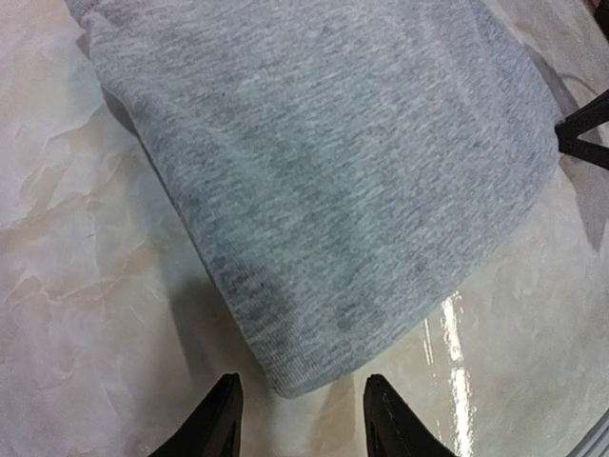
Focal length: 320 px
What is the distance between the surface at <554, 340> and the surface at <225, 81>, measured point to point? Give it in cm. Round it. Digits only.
22

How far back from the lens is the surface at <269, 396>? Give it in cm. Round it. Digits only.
10

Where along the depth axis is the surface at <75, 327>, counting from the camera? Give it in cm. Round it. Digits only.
9

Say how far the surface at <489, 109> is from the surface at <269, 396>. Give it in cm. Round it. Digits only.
16

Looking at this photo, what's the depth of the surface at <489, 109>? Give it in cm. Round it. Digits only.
13

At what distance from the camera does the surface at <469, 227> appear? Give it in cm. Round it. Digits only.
12

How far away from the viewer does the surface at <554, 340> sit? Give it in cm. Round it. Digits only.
14

